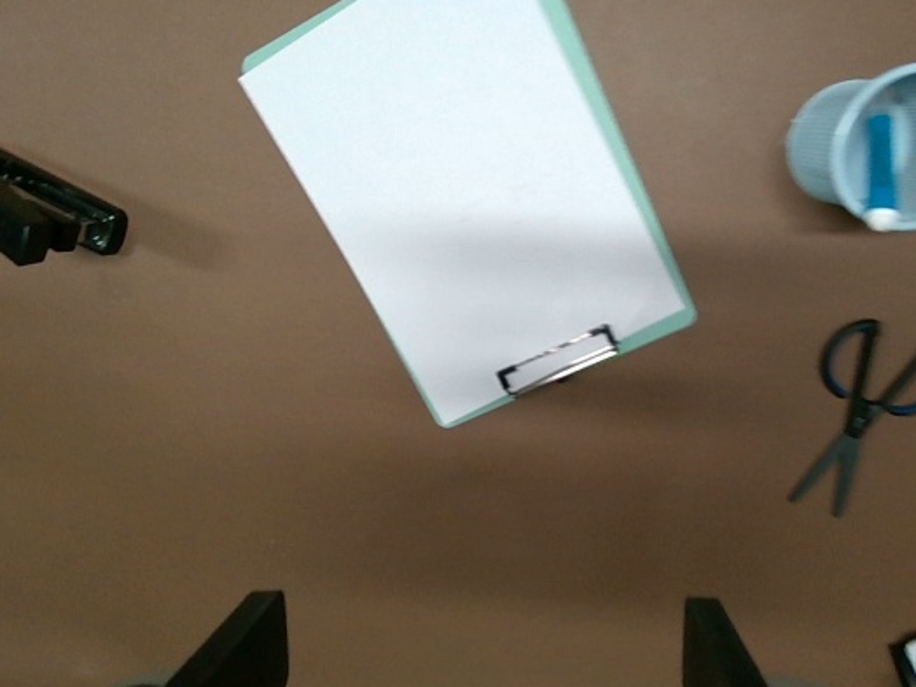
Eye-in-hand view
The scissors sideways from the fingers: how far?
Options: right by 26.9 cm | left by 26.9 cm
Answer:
right by 26.9 cm
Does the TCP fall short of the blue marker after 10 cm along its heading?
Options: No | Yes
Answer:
Yes
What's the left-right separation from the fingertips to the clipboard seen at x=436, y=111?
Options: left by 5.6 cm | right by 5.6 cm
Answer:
left by 5.6 cm
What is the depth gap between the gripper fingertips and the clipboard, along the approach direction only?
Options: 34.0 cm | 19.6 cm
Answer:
34.0 cm
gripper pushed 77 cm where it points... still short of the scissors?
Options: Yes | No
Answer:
No
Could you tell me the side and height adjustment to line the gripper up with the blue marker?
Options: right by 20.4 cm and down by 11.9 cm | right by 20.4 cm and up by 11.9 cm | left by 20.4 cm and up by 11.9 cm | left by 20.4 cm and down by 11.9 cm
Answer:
right by 20.4 cm and up by 11.9 cm
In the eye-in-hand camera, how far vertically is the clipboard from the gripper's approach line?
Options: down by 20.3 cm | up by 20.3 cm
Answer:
up by 20.3 cm
